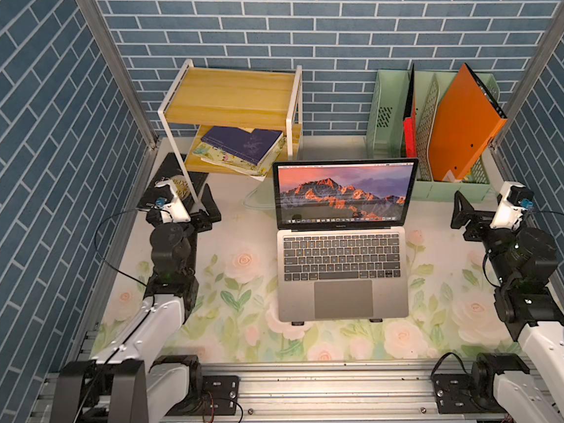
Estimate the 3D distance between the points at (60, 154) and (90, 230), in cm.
22.6
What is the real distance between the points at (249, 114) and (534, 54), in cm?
81.7
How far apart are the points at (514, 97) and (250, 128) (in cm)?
81.8
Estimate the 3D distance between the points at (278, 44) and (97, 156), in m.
0.57
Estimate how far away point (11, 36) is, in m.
0.68
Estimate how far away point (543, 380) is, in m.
0.52
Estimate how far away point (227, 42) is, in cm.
99.7
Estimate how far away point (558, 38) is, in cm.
96.2
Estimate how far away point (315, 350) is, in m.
0.81
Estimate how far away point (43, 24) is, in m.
0.76
